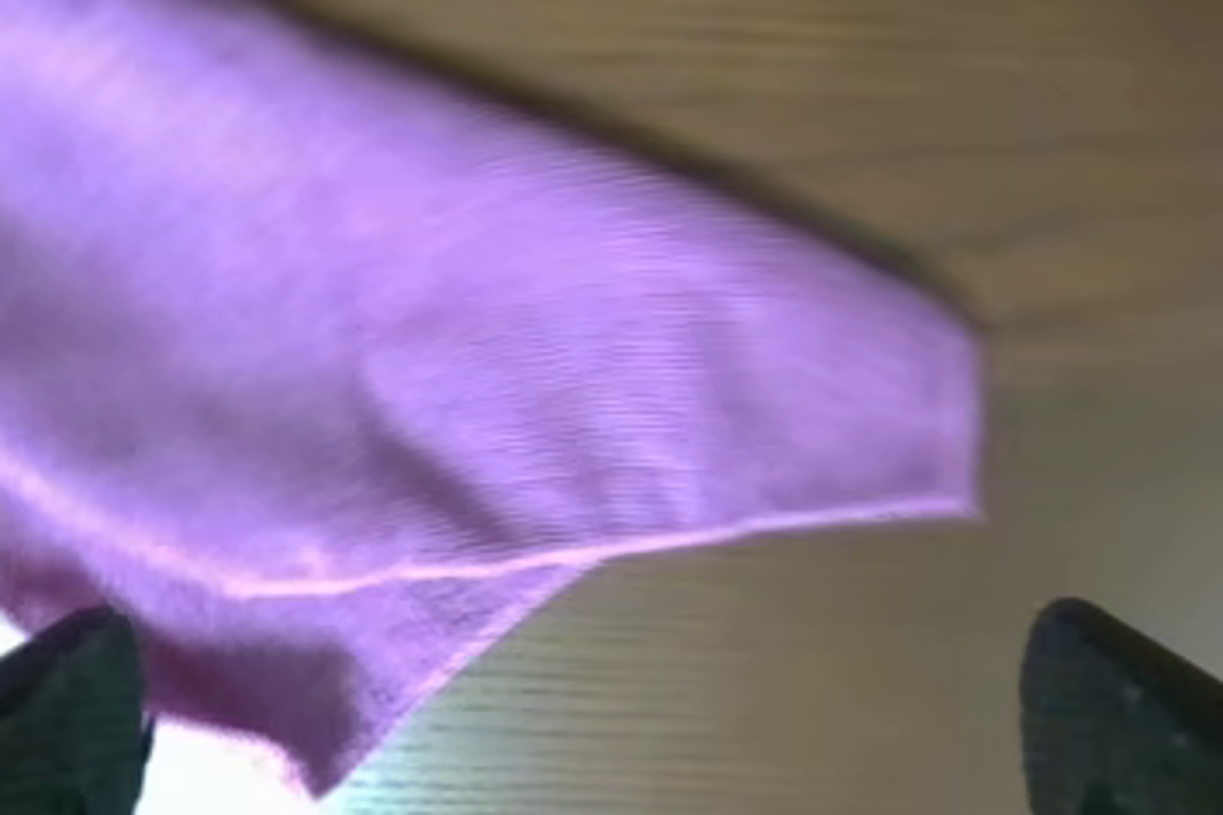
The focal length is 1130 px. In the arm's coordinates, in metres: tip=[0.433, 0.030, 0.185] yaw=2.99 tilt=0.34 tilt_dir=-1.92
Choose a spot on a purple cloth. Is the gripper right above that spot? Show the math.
Purple cloth: pixel (267, 347)
Going straight down, the gripper lands at: (516, 347)
Gap right in the image ~ -0.062 m
Gap up in the image ~ 0.000 m
Image right, in the arm's axes = (cos(yaw), sin(yaw)) = (cos(2.99), sin(2.99)) = (-0.989, 0.151)
Image up, in the arm's axes = (-sin(yaw), cos(yaw)) = (-0.151, -0.989)
Move = gap right * image right + gap up * image up = -0.062 * (-0.989, 0.151) + 0.000 * (-0.151, -0.989) = (0.061, -0.009) m
Target = tip + move = (0.433, 0.030) + (0.061, -0.009) = (0.494, 0.021) m
Distance to move = sqrt(0.061**2 + (-0.009)**2) = 0.062 m
Lined up (within 0.02 m)? 0.062 >= 0.02, so no
